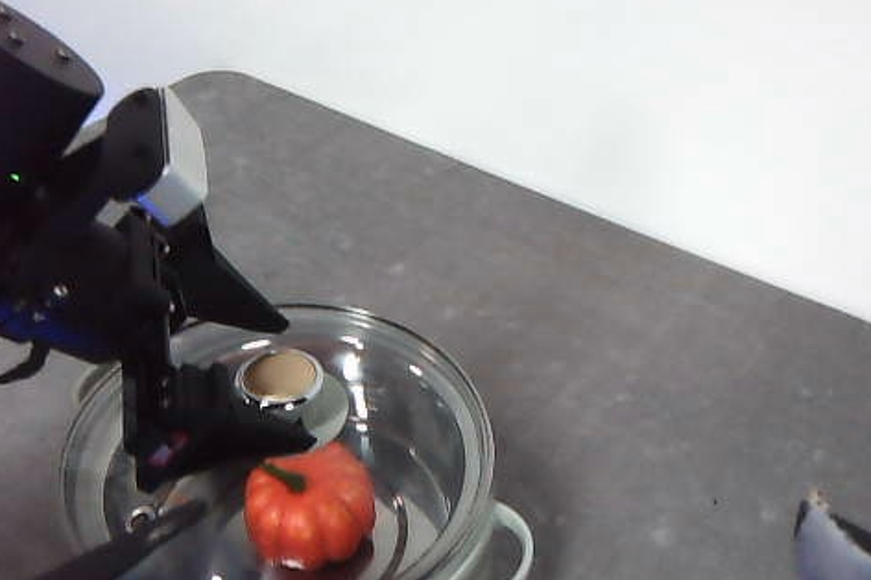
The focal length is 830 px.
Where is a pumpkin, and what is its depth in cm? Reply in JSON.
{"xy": [310, 501], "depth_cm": 49.3}
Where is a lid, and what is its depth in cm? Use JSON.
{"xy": [416, 420], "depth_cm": 56.2}
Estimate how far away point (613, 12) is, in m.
0.772
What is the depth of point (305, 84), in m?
1.032
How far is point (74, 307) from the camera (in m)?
0.355
